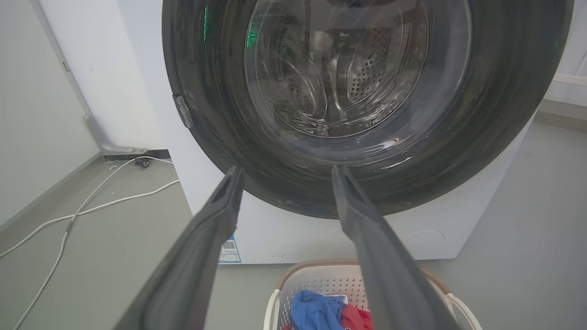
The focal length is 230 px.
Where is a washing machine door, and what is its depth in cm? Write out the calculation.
Position in the image: (481, 115)
Endpoints: (177, 109), (535, 109)
Apparent span = 535 - 177 = 358 px
Physical span: about 48.3 cm
Distance from the camera = focal length * physical span / apparent span = 230 * 48.3 / 358 = 31.0 cm
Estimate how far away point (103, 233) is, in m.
0.724
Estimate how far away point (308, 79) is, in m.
0.360
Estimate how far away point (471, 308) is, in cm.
47.2
